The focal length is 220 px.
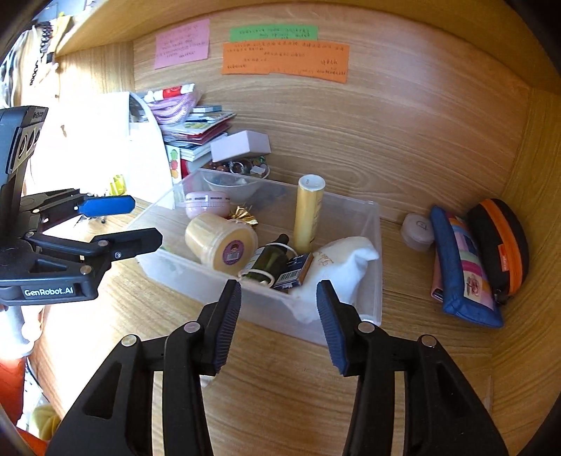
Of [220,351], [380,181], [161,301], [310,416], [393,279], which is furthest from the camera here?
[380,181]

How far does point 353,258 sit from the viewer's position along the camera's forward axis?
160 mm

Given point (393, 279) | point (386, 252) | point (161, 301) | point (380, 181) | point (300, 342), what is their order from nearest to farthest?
point (300, 342), point (161, 301), point (393, 279), point (386, 252), point (380, 181)

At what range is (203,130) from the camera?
0.876ft

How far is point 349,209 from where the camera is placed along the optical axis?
257mm

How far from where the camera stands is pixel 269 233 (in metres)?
0.305

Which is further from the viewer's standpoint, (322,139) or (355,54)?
(322,139)

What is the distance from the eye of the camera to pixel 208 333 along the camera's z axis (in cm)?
7.2

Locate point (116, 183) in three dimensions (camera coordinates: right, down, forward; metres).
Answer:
(-0.318, -0.097, 0.332)

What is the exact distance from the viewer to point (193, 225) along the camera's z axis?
22.9cm

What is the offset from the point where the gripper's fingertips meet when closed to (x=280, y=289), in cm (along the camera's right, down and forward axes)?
(0.1, 1.5, 6.2)

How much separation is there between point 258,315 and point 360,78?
12.75 inches

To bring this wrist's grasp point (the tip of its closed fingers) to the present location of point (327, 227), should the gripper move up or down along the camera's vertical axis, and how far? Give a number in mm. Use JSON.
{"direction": "up", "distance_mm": 43}

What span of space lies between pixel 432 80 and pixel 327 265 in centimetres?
29.7

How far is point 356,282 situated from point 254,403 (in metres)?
0.138

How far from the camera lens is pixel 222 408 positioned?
0.135 metres

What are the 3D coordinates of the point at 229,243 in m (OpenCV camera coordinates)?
(-0.047, 0.011, 0.209)

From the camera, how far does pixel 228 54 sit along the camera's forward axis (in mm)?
264

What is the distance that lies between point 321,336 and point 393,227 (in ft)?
0.825

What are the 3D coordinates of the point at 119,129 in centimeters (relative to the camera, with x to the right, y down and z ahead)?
(-22.5, -14.6, 22.1)

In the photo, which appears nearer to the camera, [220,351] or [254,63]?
[220,351]

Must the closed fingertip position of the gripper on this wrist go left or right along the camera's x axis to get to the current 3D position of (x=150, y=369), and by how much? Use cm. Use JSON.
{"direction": "left", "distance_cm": 4.8}

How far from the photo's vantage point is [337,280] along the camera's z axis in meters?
0.166

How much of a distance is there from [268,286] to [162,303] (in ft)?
0.417

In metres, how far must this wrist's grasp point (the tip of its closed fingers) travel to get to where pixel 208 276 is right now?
0.063

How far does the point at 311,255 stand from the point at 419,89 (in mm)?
278
